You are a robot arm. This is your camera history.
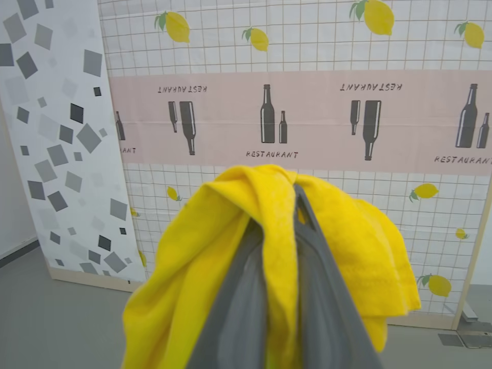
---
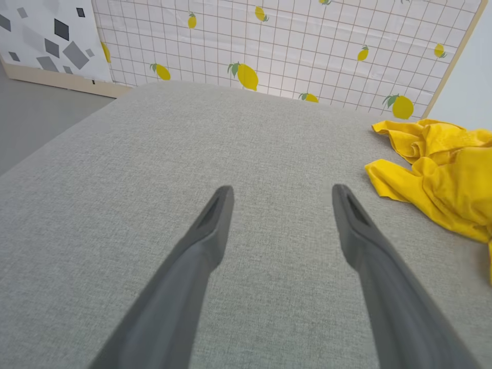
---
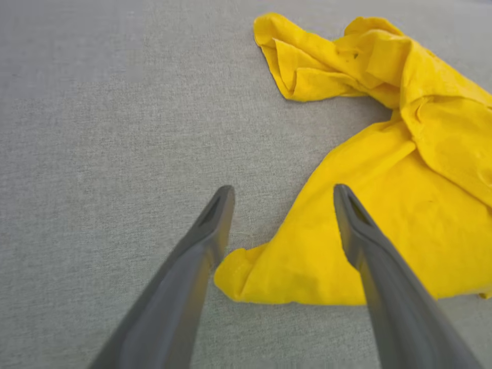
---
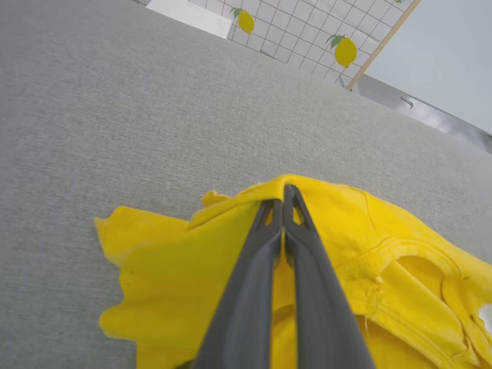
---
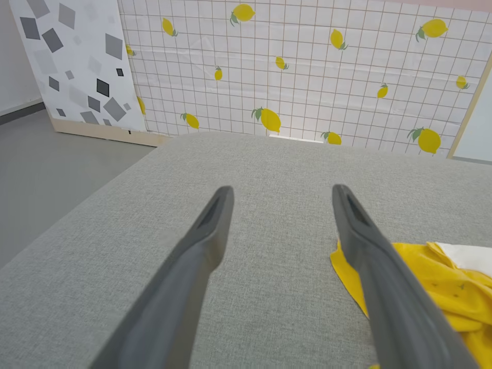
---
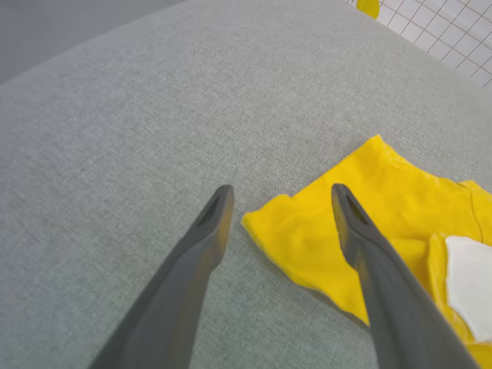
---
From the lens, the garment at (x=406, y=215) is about 15.5 centimetres away.
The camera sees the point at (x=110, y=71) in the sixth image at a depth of 18.9 centimetres.
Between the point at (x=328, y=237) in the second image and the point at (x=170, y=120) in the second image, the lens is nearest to the point at (x=328, y=237) in the second image.
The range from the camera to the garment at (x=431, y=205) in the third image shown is 16.6 centimetres.
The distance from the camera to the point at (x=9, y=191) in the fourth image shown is 16.8 centimetres.
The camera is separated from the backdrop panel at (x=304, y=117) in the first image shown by 73.2 centimetres.
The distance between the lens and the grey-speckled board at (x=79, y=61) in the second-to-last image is 103.1 centimetres.
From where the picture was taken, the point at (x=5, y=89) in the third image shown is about 20.3 centimetres away.
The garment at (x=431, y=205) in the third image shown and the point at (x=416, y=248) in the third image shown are 3.8 centimetres apart.
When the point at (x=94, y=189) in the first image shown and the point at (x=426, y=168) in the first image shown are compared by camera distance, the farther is the point at (x=94, y=189) in the first image shown.
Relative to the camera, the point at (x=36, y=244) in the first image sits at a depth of 155.7 centimetres.
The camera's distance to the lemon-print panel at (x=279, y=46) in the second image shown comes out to 80.2 centimetres.
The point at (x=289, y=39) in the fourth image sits 75.4 centimetres from the camera.
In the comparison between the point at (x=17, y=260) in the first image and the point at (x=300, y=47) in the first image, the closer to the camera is the point at (x=300, y=47) in the first image.
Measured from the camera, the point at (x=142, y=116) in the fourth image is 22.0 centimetres away.
